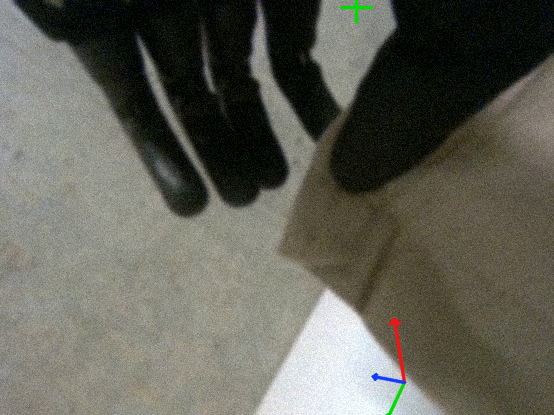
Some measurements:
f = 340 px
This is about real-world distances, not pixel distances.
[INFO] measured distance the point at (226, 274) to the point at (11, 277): 0.288 metres
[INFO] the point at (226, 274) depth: 0.517 metres
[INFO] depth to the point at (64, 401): 0.446 metres
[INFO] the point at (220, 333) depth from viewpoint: 0.502 metres
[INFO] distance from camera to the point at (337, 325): 0.427 metres
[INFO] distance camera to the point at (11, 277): 0.455 metres
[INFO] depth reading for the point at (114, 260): 0.486 metres
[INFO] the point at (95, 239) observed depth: 0.484 metres
